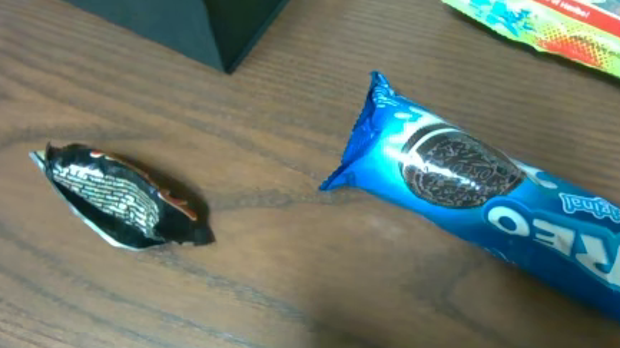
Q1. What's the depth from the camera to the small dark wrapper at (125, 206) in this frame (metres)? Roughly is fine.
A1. 0.19 m from the camera.

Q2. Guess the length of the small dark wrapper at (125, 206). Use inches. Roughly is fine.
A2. Approximately 3 in.

